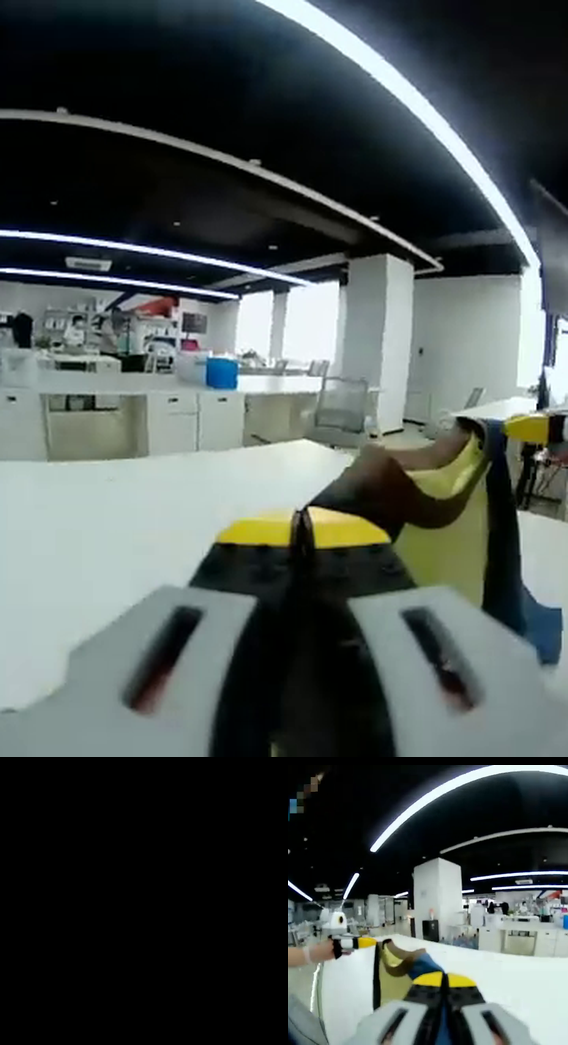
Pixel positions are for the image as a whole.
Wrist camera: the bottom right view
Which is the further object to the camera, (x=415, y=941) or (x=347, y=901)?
(x=347, y=901)

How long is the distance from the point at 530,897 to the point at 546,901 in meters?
0.904

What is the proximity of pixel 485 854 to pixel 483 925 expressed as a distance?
2.113 m

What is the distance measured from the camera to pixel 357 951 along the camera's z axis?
1.035m

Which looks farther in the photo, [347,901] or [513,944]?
[347,901]

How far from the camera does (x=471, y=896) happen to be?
5.820 m

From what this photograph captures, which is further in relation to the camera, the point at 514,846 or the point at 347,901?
the point at 347,901

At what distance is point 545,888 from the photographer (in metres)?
3.970

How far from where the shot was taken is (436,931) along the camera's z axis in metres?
2.838

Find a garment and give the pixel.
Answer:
[377, 975]

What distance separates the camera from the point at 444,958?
34.62 inches

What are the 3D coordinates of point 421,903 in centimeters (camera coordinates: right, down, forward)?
(-16.6, -3.9, 332.1)

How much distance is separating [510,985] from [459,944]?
233.0 centimetres

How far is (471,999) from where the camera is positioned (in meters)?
0.058

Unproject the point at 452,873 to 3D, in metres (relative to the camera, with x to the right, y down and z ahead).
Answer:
(0.680, -0.904, 3.325)

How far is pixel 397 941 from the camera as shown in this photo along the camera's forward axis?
146.1 centimetres

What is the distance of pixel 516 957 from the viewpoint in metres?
0.682
